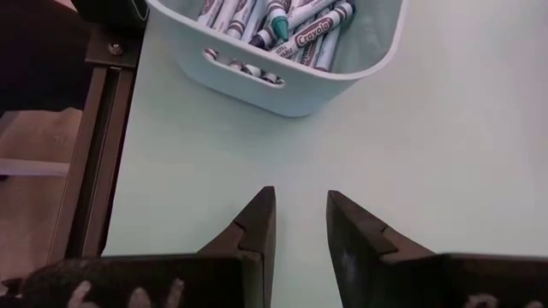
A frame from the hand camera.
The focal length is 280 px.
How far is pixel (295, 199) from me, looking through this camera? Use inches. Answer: About 5.5 inches.
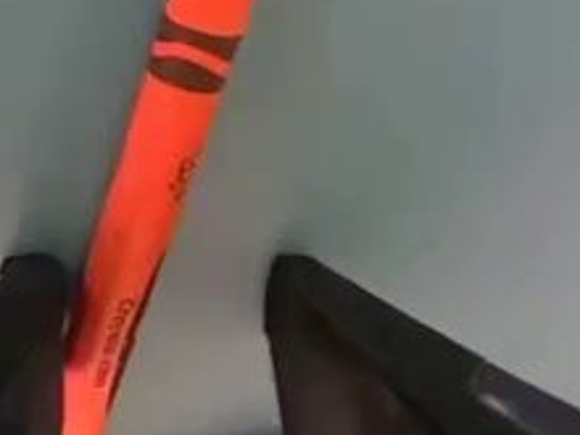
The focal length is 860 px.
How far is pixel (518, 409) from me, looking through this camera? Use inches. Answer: About 2.9 inches.
